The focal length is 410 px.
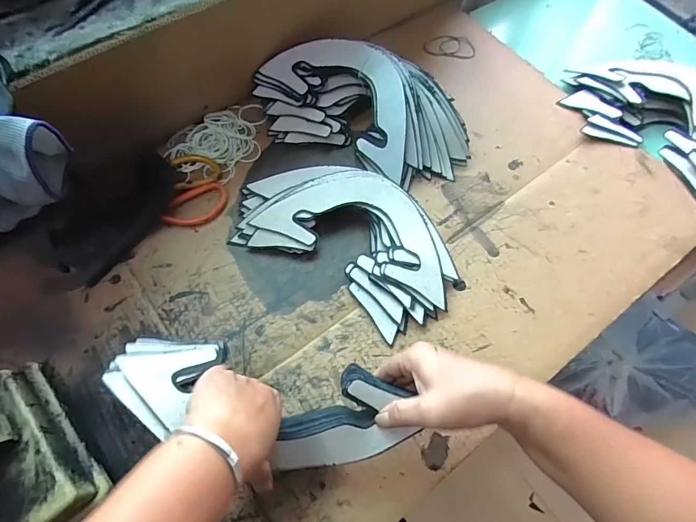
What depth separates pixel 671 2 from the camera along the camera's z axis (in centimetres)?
93.6

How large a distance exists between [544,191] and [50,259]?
655 millimetres

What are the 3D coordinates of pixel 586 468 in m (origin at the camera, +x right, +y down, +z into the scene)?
(0.170, 0.148, 0.292)

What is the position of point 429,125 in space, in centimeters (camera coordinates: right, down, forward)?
(11.3, -18.9, 56.7)

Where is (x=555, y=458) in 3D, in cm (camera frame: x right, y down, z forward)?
(15.5, 14.7, 30.5)

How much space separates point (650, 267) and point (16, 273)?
0.78 metres

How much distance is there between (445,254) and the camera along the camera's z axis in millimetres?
501

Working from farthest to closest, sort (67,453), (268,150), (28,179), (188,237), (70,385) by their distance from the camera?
(268,150)
(188,237)
(70,385)
(67,453)
(28,179)

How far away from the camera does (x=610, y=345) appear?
1060mm

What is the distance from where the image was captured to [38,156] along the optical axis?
37.2 centimetres

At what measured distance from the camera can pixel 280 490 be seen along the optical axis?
0.41 m

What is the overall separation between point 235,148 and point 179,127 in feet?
0.28

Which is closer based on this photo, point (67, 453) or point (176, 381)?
point (176, 381)

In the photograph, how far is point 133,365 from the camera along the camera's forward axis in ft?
1.15

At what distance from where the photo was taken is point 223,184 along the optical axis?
0.55 m

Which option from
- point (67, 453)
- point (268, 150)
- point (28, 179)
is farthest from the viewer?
point (268, 150)

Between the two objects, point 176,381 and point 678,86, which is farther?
point 678,86

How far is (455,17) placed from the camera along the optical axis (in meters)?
0.71

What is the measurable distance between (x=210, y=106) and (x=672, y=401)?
1.32 metres

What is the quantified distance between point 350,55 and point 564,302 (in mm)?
425

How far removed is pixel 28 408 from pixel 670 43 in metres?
1.07

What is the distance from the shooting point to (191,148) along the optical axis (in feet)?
1.86

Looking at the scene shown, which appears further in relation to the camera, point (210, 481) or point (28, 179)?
point (28, 179)
